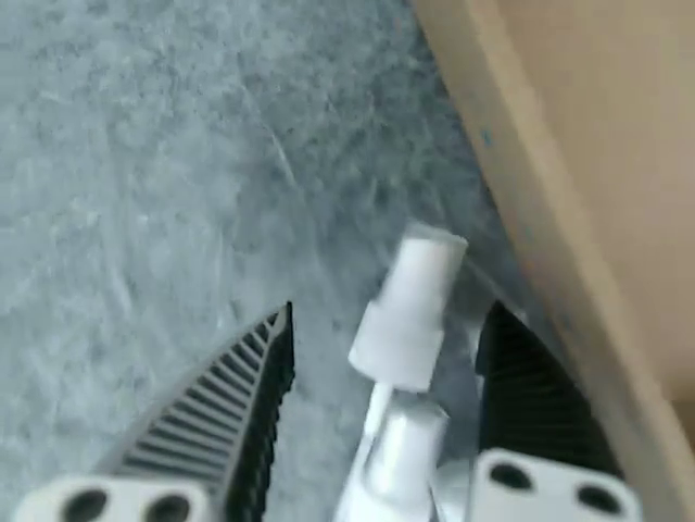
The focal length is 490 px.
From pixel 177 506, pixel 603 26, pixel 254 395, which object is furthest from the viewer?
pixel 603 26

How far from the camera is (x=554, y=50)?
5.93 inches

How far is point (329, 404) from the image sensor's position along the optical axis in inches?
6.67

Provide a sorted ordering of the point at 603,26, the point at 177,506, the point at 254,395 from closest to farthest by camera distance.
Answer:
the point at 177,506, the point at 254,395, the point at 603,26

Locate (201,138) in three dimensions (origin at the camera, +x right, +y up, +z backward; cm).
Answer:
(-4.8, 4.3, -16.3)

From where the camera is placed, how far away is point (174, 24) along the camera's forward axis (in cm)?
16.0

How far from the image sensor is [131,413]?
17.8cm

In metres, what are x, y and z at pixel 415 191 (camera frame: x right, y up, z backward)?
(0.022, 0.024, -0.157)

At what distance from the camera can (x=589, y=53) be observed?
14.9cm

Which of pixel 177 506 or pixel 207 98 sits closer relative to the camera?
pixel 177 506

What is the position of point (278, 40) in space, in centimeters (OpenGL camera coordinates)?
(-2.2, 7.2, -15.7)

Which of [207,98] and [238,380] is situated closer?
[238,380]

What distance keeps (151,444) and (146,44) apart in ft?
0.437

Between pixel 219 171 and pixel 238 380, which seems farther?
pixel 219 171

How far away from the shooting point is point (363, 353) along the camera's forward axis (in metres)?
0.135

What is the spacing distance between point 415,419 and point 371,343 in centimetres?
2.5

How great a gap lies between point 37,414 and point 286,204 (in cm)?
12.4

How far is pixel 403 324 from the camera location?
0.431 ft

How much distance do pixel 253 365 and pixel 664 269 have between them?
0.422ft

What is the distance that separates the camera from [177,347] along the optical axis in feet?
0.568

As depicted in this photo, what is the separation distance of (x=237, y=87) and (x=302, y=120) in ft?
0.079

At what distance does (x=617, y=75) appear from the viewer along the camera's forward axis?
14.9 cm

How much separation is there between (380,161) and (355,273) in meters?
0.037
